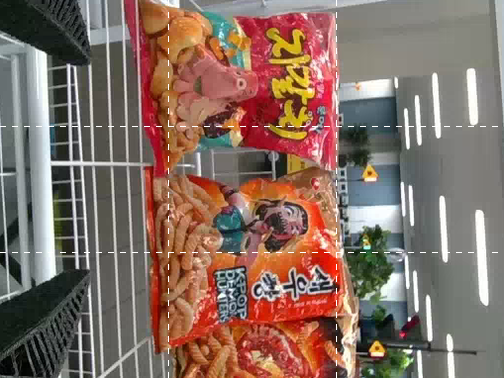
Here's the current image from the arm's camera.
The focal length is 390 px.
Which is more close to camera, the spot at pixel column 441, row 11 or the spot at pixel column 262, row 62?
The spot at pixel column 262, row 62, I think.
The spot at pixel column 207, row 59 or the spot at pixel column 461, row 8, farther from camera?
The spot at pixel column 461, row 8 is further.
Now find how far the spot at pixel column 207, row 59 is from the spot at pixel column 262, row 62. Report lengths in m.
Approximately 0.057 metres.
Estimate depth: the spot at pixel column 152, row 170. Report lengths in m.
The depth is 0.381 metres.
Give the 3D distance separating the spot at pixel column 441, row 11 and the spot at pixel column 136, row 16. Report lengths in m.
Around 1.308 metres.
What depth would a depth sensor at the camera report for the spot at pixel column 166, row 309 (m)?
Depth: 0.355 metres.
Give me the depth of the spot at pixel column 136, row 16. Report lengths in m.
Looks like 0.357 metres.
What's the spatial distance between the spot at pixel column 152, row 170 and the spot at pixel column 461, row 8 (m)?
Approximately 1.365 metres.
